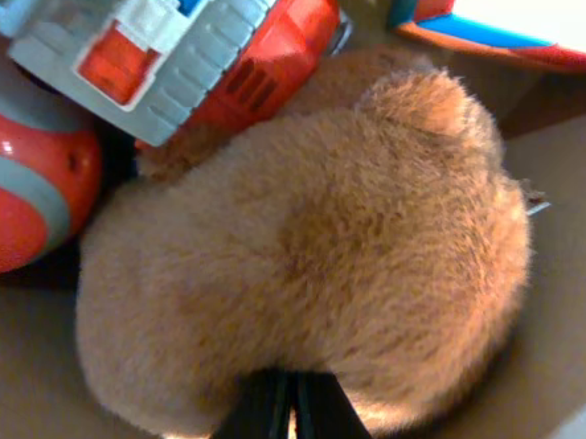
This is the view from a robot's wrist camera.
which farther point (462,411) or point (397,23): point (397,23)
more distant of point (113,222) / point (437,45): point (437,45)
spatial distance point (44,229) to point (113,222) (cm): 1.4
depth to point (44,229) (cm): 9.1
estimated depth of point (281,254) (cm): 7.7
